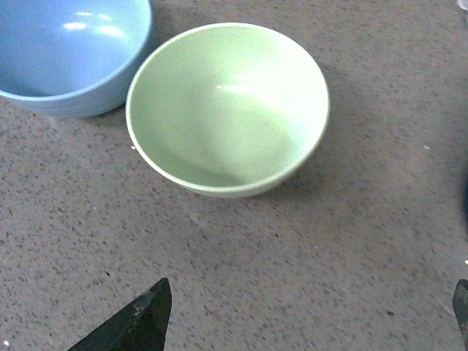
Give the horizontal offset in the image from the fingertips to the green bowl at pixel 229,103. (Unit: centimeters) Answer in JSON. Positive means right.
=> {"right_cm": -4.9}
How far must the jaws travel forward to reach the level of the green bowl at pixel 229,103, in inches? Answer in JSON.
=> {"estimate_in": 8.7}
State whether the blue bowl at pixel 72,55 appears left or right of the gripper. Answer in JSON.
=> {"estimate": "left"}
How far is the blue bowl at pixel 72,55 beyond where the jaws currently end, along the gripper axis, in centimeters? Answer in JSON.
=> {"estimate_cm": 25.3}
